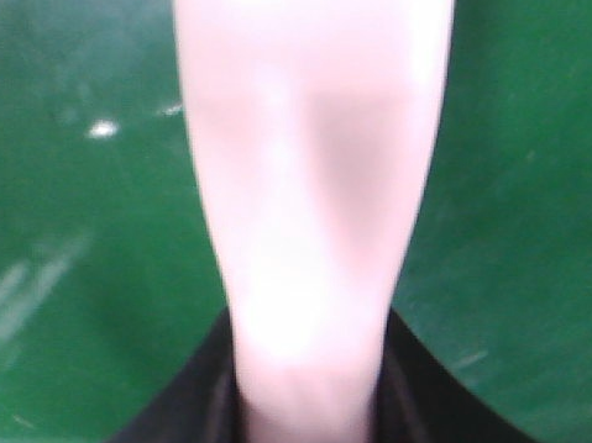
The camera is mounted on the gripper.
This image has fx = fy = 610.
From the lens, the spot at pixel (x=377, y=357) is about 9.5cm away.
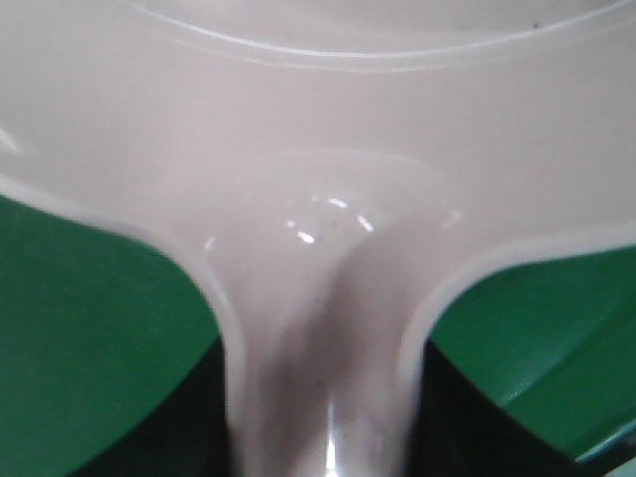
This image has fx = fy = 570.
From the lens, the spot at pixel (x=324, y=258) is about 10.9cm away.
